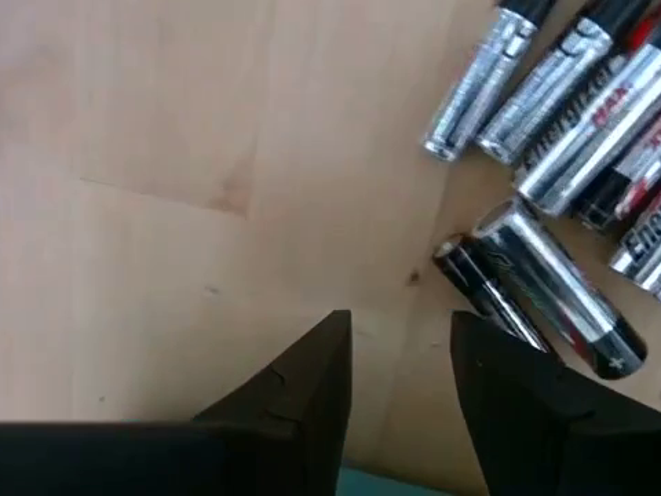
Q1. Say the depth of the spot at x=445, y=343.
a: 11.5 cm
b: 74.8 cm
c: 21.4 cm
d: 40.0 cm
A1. a

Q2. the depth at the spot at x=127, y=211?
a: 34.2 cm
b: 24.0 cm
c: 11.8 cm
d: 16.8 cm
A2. c

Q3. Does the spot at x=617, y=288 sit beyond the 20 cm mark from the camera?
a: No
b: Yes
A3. a

